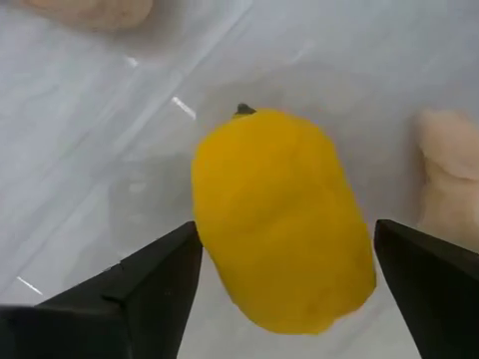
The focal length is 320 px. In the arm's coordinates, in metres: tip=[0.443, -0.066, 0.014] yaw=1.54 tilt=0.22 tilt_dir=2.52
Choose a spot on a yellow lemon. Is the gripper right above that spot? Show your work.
Yellow lemon: at (281, 228)
Spot straight below the gripper: (287, 238)
Offset right in the picture ≈ -0.005 m
Offset up in the picture ≈ 0.010 m
Picture right, in the arm's axes = (cos(yaw), sin(yaw)) = (cos(1.54), sin(1.54)) = (0.031, 1.000)
Picture up, in the arm's axes = (-sin(yaw), cos(yaw)) = (-1.000, 0.031)
Move = offset right × picture right + offset up × picture up = -0.005 × (0.031, 1.000) + 0.010 × (-1.000, 0.031) = (-0.010, -0.005) m
New position = tip + move = (0.443, -0.066) + (-0.010, -0.005) = (0.433, -0.071) m
Distance to move = √((-0.010)² + (-0.005)²) = 0.011 m
Lined up (within 0.02 m)? 0.011 < 0.02, so yes
